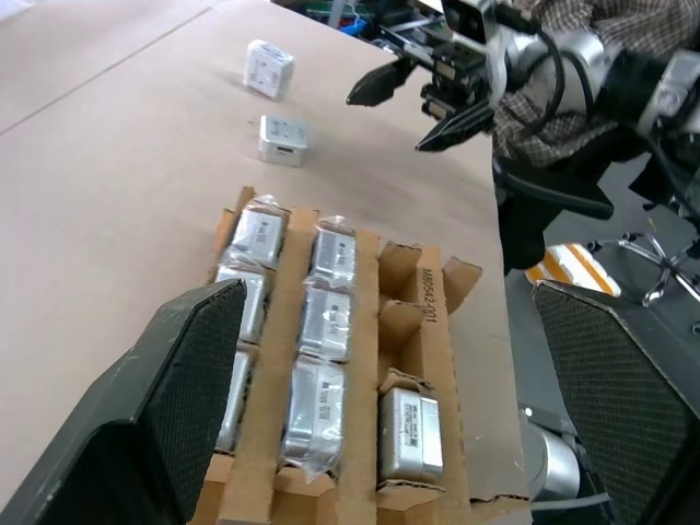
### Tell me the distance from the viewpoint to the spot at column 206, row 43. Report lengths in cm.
43.1

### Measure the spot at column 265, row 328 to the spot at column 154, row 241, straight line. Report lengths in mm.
94

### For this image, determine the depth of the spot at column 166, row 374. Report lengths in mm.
62

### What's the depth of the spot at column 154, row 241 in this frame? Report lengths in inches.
9.9

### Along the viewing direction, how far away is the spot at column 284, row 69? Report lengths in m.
0.386

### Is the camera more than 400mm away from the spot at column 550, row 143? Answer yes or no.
Yes

